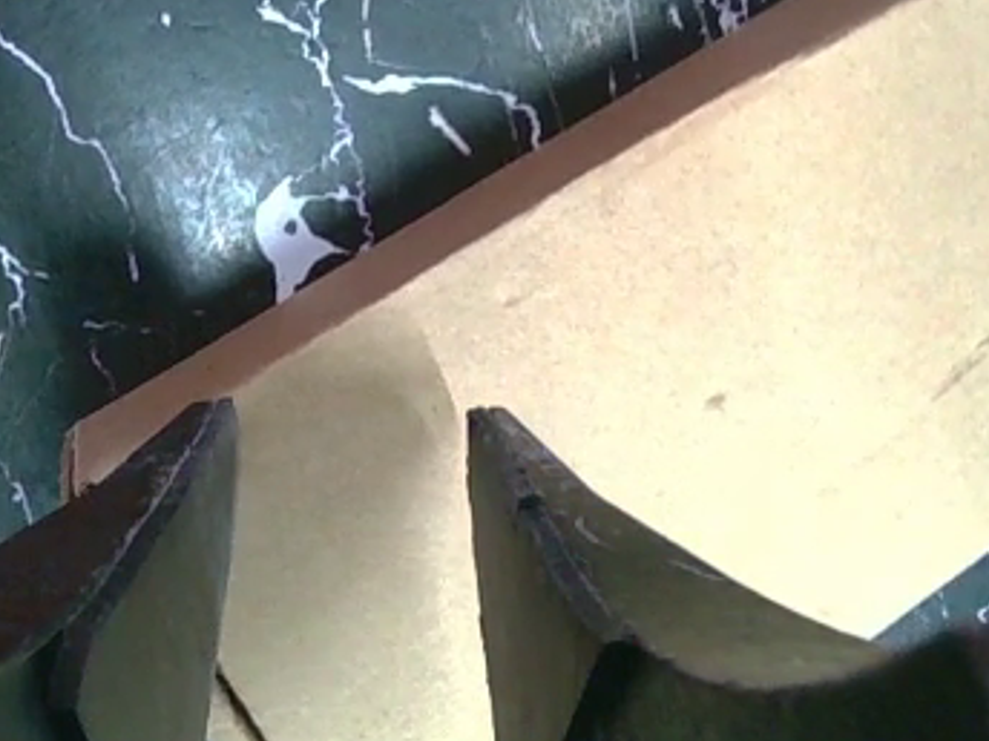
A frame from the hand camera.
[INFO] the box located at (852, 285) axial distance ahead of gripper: 3.3cm
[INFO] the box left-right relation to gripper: right
